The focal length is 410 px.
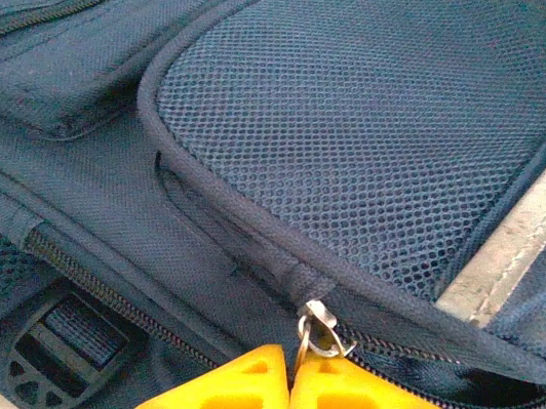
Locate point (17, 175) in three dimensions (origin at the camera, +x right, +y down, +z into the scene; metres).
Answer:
(-0.076, -0.008, 0.122)

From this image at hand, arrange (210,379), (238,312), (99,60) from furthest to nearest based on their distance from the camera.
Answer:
1. (99,60)
2. (238,312)
3. (210,379)

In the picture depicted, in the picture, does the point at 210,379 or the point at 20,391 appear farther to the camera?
the point at 20,391

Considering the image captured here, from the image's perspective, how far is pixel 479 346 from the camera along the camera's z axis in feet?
0.250

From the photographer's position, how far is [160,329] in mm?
111

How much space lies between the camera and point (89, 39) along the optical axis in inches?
5.60

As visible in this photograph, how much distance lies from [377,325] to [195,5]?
13.6 cm

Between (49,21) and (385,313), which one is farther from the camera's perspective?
(49,21)

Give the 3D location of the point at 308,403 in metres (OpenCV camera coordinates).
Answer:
(0.006, 0.033, 0.066)

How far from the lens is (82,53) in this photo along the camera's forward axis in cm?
13.8

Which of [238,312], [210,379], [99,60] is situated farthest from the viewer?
[99,60]

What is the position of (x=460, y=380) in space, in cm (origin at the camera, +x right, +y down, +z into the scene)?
(4.9, 4.6, 10.2)

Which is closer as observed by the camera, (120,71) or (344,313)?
(344,313)

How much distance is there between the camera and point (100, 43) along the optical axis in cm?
14.1

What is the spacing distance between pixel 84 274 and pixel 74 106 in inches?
2.13

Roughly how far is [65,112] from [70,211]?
0.034m

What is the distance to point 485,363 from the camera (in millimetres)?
79

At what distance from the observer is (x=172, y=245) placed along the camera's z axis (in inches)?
4.36

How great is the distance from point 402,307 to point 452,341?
0.042 feet

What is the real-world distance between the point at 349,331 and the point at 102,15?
140 millimetres

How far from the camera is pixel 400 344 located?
84 mm

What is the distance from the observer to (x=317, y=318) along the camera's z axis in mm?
82

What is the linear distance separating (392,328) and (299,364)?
21 millimetres
